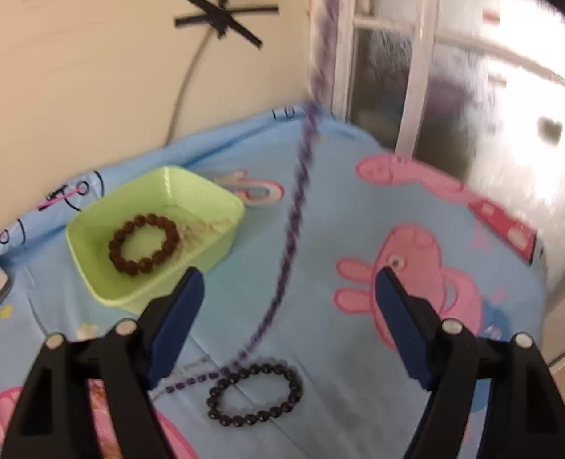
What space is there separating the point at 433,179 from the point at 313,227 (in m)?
0.239

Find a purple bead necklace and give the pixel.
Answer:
[299,199]

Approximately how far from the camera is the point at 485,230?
0.316 m

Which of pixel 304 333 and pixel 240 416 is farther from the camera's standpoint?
pixel 304 333

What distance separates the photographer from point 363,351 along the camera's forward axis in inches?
8.35

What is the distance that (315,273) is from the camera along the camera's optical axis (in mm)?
278

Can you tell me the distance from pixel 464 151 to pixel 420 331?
0.542m

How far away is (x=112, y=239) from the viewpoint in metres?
0.286

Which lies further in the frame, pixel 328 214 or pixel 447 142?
pixel 447 142

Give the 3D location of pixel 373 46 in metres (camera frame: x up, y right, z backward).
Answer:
(0.411, 0.206, -0.500)

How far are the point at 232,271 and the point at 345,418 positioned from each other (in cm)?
17.8

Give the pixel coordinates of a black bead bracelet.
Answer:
(254, 394)

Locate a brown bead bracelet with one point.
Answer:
(144, 243)

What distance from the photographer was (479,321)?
0.219m

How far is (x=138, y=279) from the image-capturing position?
26.2 cm

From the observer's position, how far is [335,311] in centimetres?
24.3

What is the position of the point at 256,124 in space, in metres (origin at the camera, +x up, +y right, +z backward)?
(0.205, -0.051, -0.513)

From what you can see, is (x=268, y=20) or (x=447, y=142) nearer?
(x=268, y=20)

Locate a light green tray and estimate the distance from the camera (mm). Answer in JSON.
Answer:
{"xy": [214, 199], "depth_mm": 309}

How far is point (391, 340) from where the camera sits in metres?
0.218

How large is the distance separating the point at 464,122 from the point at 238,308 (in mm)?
522

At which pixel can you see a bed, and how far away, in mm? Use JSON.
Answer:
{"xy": [374, 199], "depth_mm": 366}
